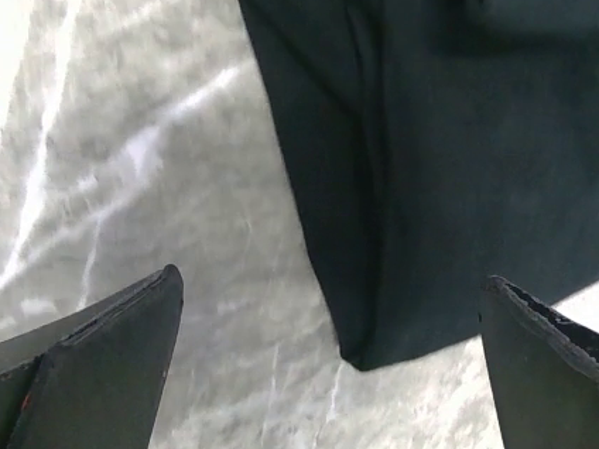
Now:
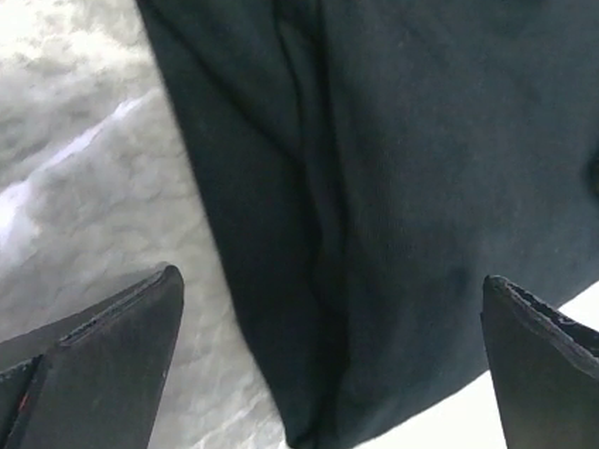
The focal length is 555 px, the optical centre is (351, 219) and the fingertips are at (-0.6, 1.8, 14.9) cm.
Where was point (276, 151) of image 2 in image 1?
[340, 112]
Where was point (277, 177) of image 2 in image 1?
[341, 133]
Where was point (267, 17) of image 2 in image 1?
[338, 0]
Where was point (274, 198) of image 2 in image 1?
[338, 150]
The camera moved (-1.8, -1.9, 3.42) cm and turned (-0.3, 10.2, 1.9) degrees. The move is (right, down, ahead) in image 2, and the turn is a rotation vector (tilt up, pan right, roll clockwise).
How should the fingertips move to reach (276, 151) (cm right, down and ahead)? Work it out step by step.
In image 1: (340, 112)
Lens distortion: small
With the camera's turn undone = (340, 112) rotated by (0.3, -10.2, -1.9) degrees = (236, 109)
Parallax in y = 109 - 151 = -42 px
Pixels from centre = 109 - 219 = -110 px
Depth = (focal length * move down - pixels from centre * move ahead) / parallax = (555 * (-1.9) - (-110) * 3.42) / (-42) = (-1054.5 - (-376.2)) / (-42) = -678.3 / (-42) = 16.1 cm
Right of the camera = (x - centre x) * depth / focal length = (276 - 351) * 16.1 / 555 = -2.2 cm
Down from the camera = (y - centre y) * depth / focal length = (151 - 219) * 16.1 / 555 = -2.0 cm
From the fingertips = (right, down, depth) - fingertips = (-2.2, -2.0, 16.1) - (-0.6, 1.8, 14.9) = (-1.6, -3.8, 1.2) cm
If I closed now, would that point be between the fingertips? no
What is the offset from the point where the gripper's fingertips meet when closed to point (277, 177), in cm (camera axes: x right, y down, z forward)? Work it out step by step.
In image 1: (341, 133)
Lens distortion: small
With the camera's turn undone = (341, 133) rotated by (0.3, -10.2, -1.9) degrees = (238, 130)
Parallax in y = 130 - 177 = -47 px
Pixels from centre = 130 - 219 = -89 px
Depth = (focal length * move down - pixels from centre * move ahead) / parallax = (555 * (-1.9) - (-89) * 3.42) / (-47) = (-1054.5 - (-304.38)) / (-47) = -750.12 / (-47) = 16.0 cm
Right of the camera = (x - centre x) * depth / focal length = (277 - 351) * 16.0 / 555 = -2.1 cm
Down from the camera = (y - centre y) * depth / focal length = (177 - 219) * 16.0 / 555 = -1.2 cm
From the fingertips = (right, down, depth) - fingertips = (-2.1, -1.2, 16.0) - (-0.6, 1.8, 14.9) = (-1.5, -3.0, 1.1) cm
If I closed now, would that point be between the fingertips? no
